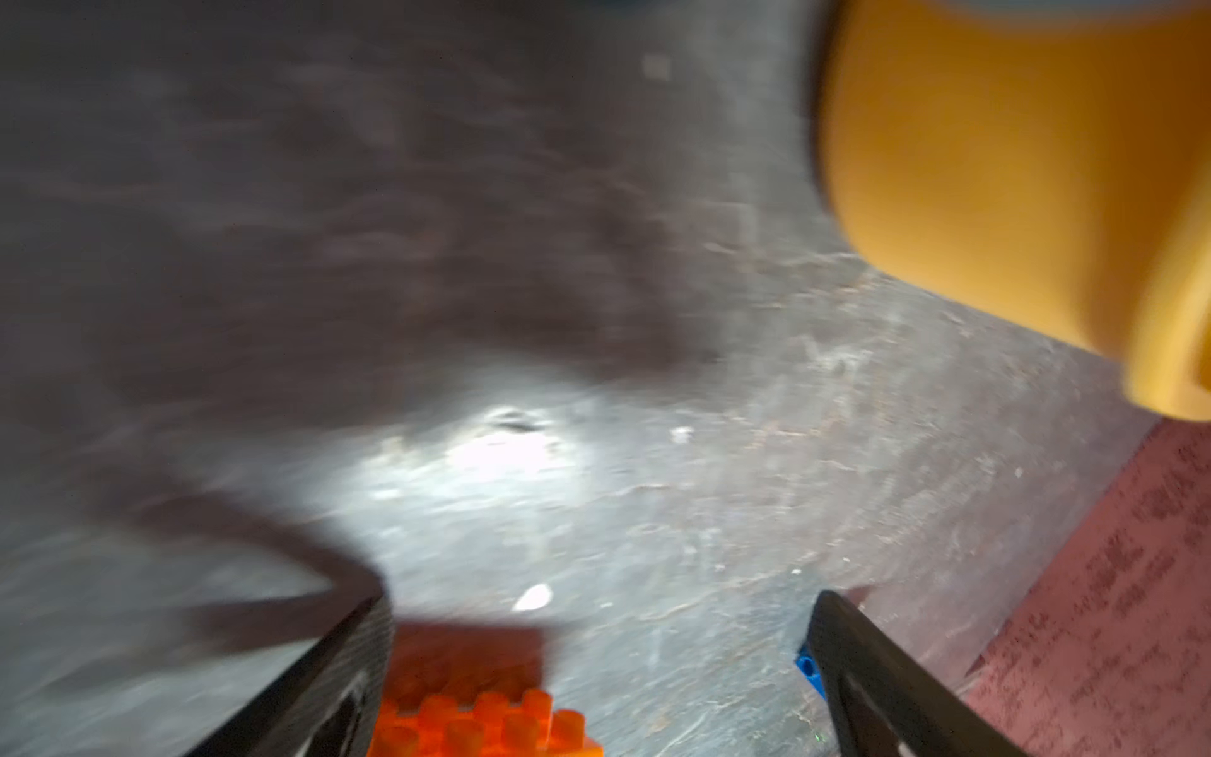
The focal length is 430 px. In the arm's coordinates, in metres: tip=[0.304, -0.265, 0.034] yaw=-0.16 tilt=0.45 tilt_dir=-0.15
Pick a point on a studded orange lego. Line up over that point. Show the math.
Studded orange lego: at (502, 721)
Where the gripper would land: (556, 540)
Error right in the picture ≈ -0.022 m
Error up in the picture ≈ -0.041 m
Picture right, in the arm's axes = (cos(yaw), sin(yaw)) = (cos(-0.16), sin(-0.16)) = (0.987, -0.159)
Picture up, in the arm's axes = (-sin(yaw), cos(yaw)) = (0.159, 0.987)
Move = error right × picture right + error up × picture up = -0.022 × (0.987, -0.159) + (-0.041) × (0.159, 0.987) = (-0.028, -0.037) m
Target = tip + move = (0.304, -0.265) + (-0.028, -0.037) = (0.276, -0.302) m
Length of the move = √((-0.028)² + (-0.037)²) = 0.046 m
Lined up to begin with (within 0.02 m)? 0.046 ≥ 0.02, so no
